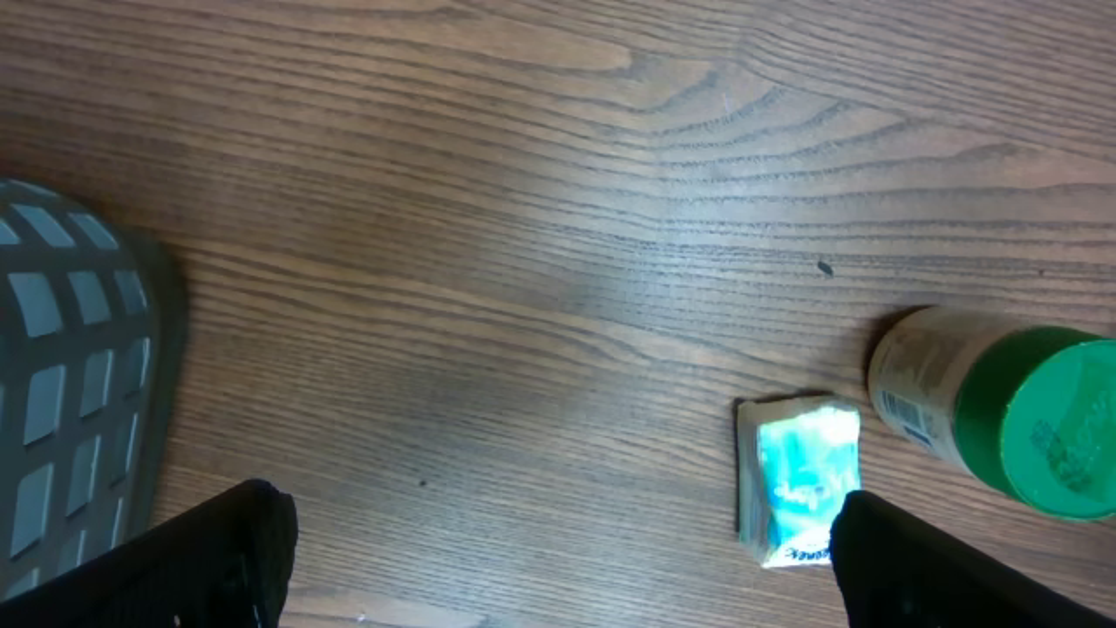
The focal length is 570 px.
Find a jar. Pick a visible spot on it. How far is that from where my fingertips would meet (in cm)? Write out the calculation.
Where the fingertips would meet: pixel (554, 516), depth ≈ 9.5 cm
Jar: pixel (989, 382), depth ≈ 20.1 cm
Ahead = object depth - fingertip depth = 20.1 - 9.5 = 10.6 cm
Right of the fingertips ≈ 15.5 cm
Down from the fingertips ≈ -1.0 cm
Total distance = √(ahead² + right² + down²) = √(10.6² + 15.5² + (-1.0)²) = 18.8 cm
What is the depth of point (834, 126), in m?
0.258
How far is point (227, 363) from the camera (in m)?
0.266
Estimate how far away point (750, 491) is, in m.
0.265
